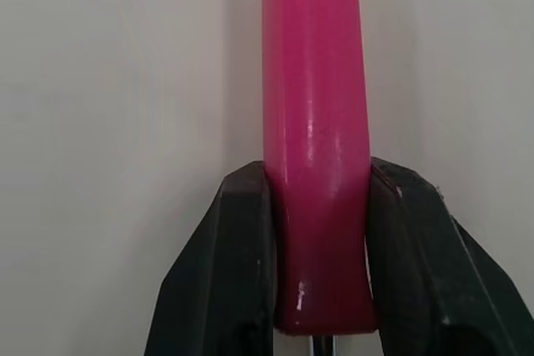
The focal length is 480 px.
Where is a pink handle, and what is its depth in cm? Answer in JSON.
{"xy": [317, 151], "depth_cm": 8.7}
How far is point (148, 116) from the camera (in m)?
0.106
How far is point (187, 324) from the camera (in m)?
0.060
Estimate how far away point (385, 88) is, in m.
0.115
